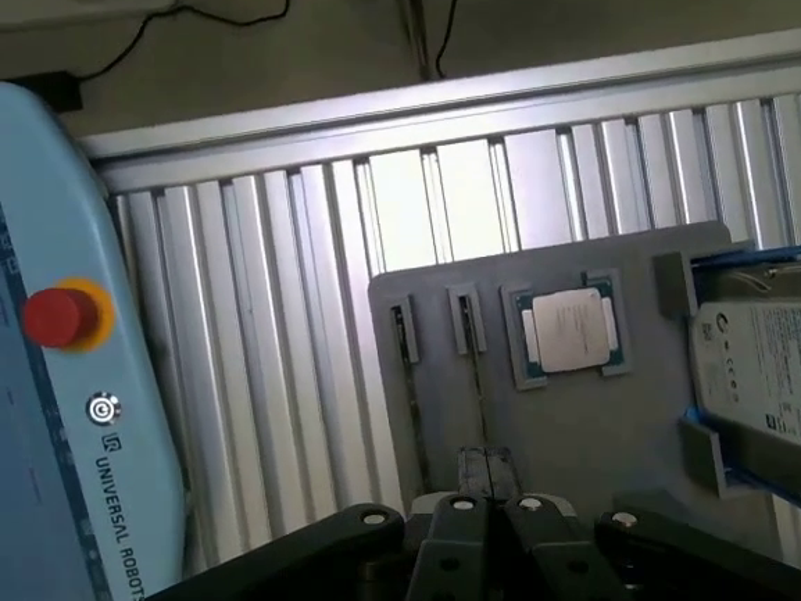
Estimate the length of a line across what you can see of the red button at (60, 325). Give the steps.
Real size ≈ 2.8 cm
Endpoints: (60, 289), (60, 347)
Size in the image = 347 - 289 = 58 px
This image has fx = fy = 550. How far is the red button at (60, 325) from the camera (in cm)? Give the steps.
Depth = focal length · real size / size in the image = 550 · 2.8 / 58 = 26.6 cm
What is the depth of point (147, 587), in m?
0.281
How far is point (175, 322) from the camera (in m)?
0.321
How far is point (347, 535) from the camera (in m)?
0.095
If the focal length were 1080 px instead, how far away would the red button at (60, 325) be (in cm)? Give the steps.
Depth = focal length · real size / size in the image = 1080 · 2.8 / 58 = 52.1 cm
